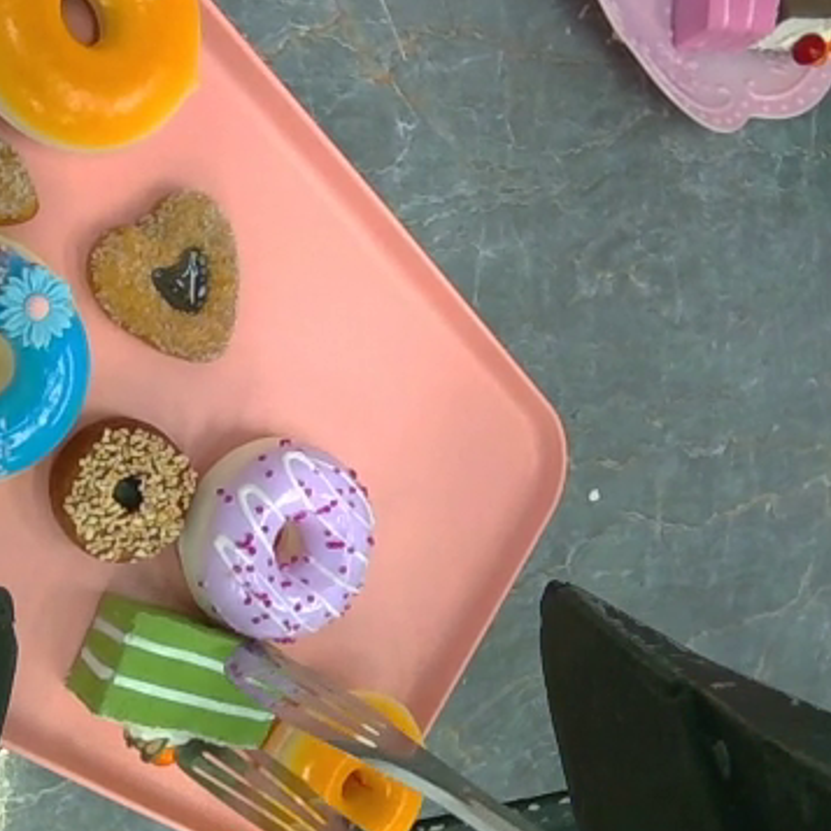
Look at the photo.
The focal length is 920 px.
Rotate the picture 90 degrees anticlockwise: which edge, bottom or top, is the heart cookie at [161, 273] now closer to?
bottom
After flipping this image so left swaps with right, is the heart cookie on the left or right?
right
